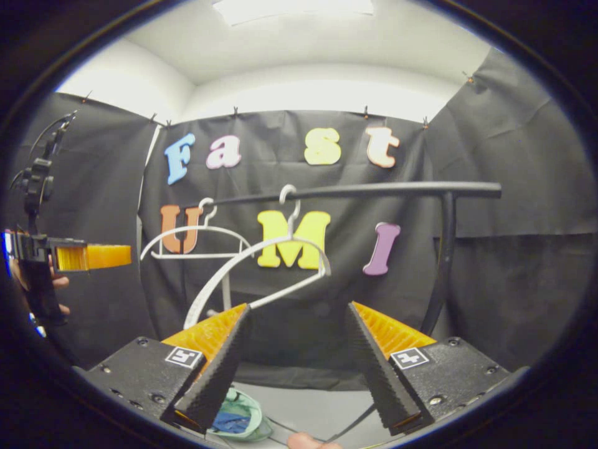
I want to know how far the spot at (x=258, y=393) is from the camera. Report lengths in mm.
734 millimetres

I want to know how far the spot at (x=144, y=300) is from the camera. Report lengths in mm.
1017 millimetres

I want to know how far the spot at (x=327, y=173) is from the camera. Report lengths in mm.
939 millimetres

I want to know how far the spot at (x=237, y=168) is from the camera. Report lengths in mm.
986 millimetres

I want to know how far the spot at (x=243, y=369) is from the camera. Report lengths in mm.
998 millimetres

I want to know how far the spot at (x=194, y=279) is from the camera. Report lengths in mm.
1025 millimetres

